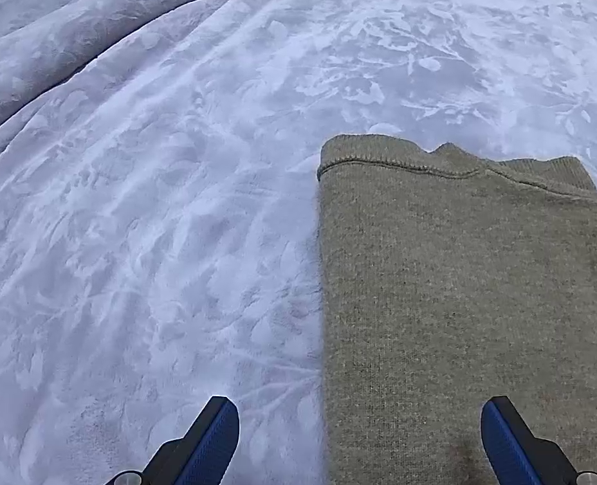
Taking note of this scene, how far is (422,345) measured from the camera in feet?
0.511

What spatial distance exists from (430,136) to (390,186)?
9.4 cm

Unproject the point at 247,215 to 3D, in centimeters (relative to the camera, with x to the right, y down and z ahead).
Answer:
(-3.3, -1.8, 25.6)

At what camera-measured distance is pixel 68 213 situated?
285mm

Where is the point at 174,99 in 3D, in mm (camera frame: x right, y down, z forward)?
(-116, -132, 337)

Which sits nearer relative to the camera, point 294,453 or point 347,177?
point 294,453

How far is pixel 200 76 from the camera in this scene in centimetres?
35.1

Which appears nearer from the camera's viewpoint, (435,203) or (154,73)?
(435,203)

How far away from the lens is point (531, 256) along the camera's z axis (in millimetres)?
180

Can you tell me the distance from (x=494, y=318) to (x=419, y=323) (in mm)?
37

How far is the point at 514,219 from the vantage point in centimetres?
19.5

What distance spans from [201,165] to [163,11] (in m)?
0.287

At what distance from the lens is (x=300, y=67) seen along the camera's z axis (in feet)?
1.112

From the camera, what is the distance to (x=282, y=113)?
30.9cm

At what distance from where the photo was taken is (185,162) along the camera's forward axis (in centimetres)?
29.4

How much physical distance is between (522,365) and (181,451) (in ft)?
0.467

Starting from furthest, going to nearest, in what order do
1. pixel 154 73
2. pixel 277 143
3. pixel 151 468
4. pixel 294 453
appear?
pixel 154 73, pixel 277 143, pixel 294 453, pixel 151 468

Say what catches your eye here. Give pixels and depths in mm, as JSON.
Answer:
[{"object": "lavender bedspread", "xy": [130, 244], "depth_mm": 259}, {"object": "olive-brown knit sweater", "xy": [484, 347], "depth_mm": 154}]
